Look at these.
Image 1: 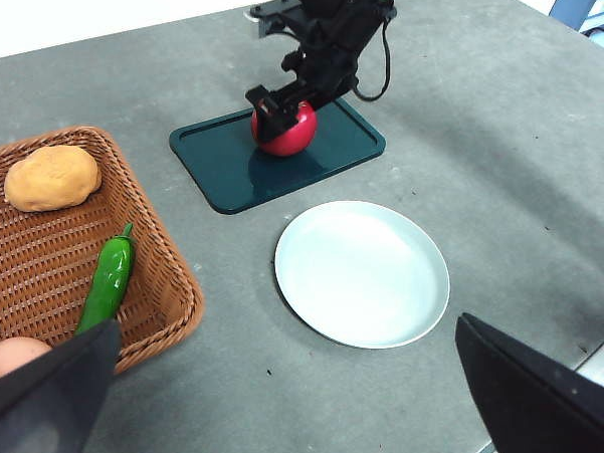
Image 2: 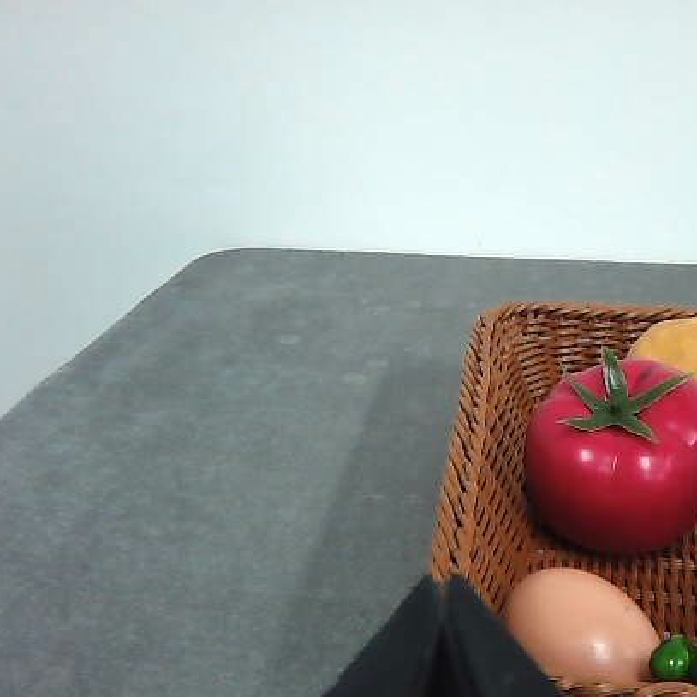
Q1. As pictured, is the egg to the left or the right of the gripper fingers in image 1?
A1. Left.

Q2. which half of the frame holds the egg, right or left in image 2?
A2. Right.

